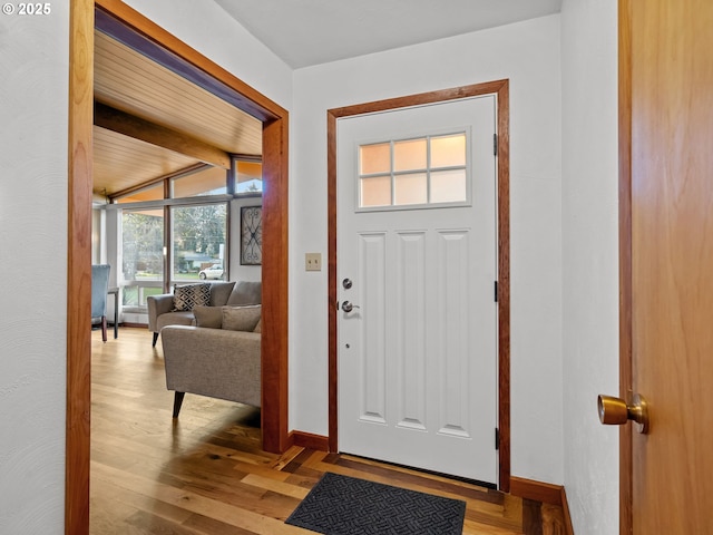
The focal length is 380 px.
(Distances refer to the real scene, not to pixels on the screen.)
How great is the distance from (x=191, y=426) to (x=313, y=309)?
1.27 m

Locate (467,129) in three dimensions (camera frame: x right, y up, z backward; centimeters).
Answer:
(60, 75, -205)

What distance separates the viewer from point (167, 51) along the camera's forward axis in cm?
158

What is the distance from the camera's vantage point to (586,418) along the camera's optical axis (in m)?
1.28

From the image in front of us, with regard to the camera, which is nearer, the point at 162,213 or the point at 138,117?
the point at 138,117

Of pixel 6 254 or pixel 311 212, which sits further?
pixel 311 212

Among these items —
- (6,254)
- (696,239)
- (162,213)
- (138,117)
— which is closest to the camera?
(696,239)

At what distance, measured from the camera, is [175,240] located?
6.48 meters

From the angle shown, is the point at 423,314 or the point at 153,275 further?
the point at 153,275

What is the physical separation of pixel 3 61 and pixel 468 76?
194 centimetres

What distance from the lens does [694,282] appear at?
44cm

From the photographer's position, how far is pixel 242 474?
2066mm

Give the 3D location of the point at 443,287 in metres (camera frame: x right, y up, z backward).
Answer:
(0.49, -0.11, -2.10)

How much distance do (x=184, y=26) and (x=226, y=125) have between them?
318cm

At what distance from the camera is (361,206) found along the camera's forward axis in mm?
2277

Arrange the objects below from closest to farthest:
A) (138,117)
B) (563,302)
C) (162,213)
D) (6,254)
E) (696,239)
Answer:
1. (696,239)
2. (6,254)
3. (563,302)
4. (138,117)
5. (162,213)

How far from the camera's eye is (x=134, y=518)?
1.69m

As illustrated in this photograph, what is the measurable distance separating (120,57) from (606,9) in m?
3.28

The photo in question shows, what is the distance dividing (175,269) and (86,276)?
5.67 metres

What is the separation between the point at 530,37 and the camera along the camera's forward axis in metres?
1.93

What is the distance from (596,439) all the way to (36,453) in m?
1.67

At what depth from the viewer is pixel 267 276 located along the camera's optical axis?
2.35m

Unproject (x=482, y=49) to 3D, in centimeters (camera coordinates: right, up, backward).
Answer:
(68, 117, -203)
